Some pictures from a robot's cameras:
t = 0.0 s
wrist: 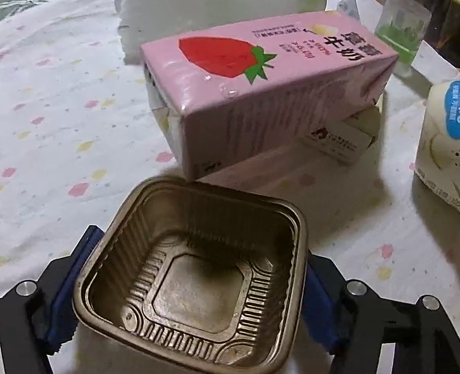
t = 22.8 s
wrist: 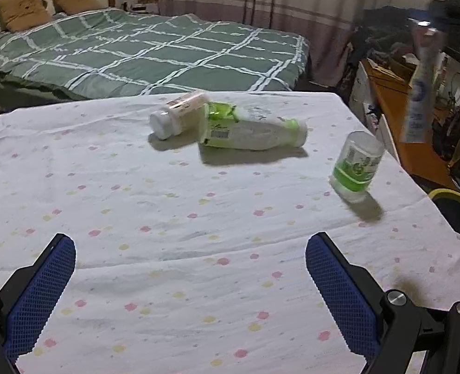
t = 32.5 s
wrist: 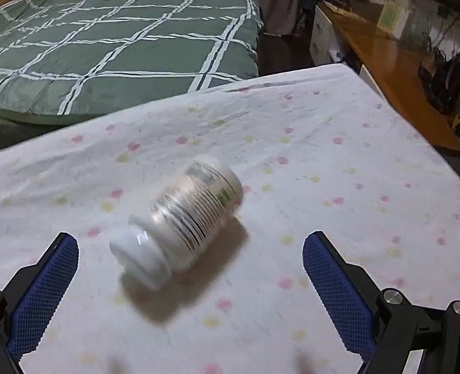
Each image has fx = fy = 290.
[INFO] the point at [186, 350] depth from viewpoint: 0.142 m
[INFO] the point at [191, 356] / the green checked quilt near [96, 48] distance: 1.000 m
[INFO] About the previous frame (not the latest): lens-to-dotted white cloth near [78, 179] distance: 0.299 m
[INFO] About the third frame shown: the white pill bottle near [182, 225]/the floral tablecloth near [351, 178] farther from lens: the floral tablecloth
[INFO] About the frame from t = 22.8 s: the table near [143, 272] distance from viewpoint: 0.229 m
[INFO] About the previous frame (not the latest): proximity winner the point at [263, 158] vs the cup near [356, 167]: the cup near [356, 167]
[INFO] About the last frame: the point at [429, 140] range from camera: 0.620 m
